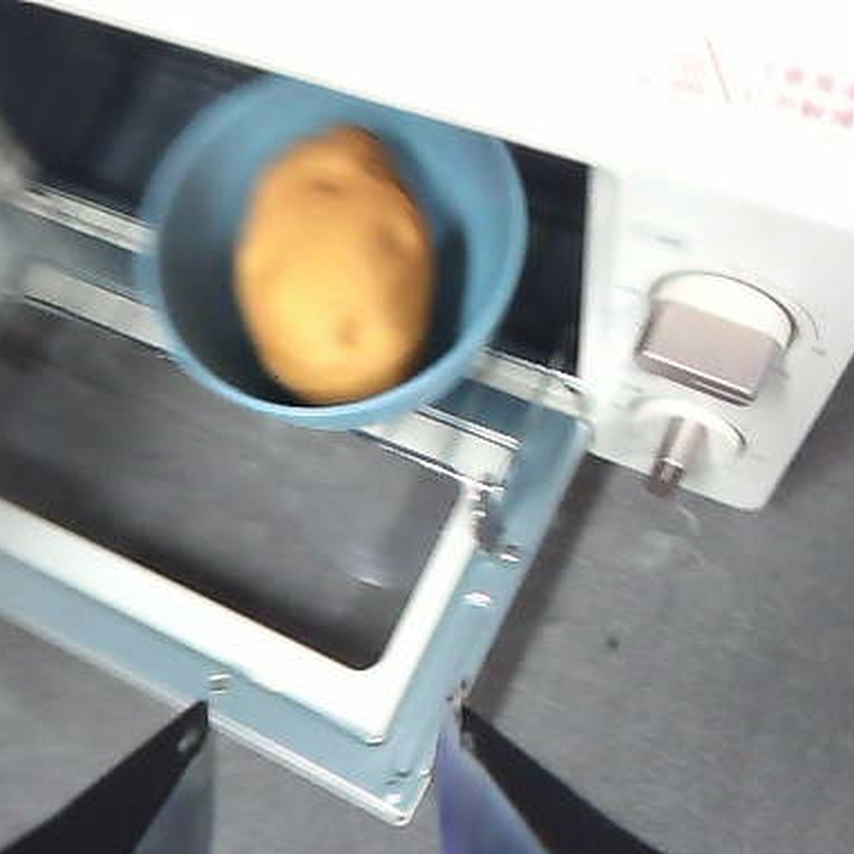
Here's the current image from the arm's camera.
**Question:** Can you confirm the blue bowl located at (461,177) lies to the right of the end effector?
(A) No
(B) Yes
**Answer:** (B)

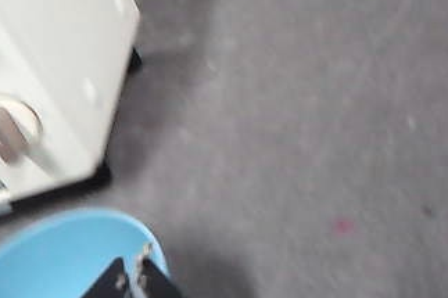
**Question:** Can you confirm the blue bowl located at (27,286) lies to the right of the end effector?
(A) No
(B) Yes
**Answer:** (A)

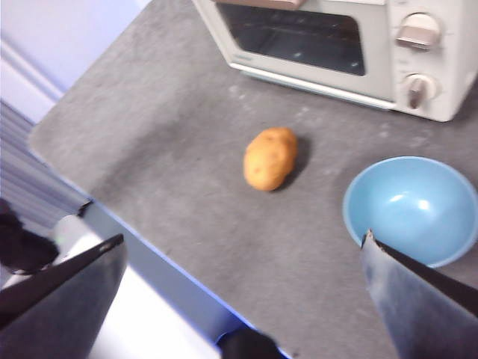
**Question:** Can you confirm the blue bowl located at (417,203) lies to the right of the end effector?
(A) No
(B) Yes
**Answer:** (B)

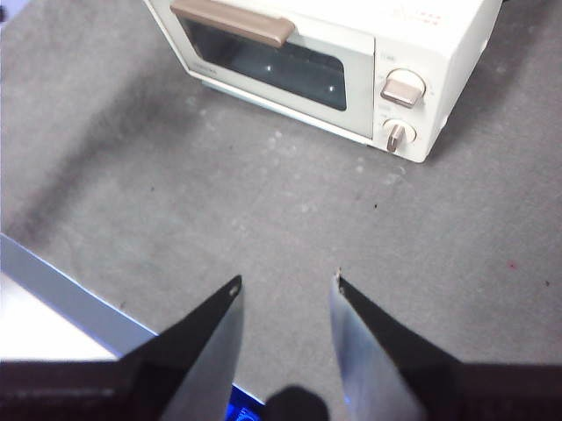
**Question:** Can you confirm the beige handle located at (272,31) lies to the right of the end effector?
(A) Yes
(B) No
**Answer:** (B)

